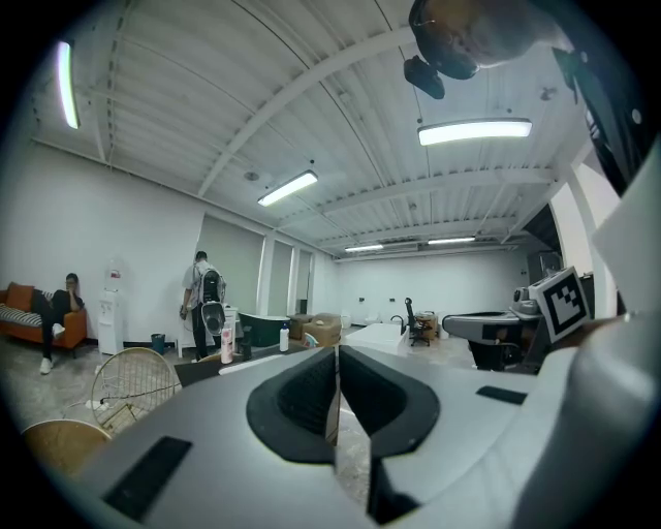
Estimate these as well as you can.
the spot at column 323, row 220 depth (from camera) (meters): 3.62
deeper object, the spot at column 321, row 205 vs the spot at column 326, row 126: spot at column 321, row 205
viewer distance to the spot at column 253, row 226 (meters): 3.41
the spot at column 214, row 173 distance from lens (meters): 1.71
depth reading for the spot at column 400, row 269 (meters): 4.74
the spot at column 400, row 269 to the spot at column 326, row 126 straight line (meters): 4.37
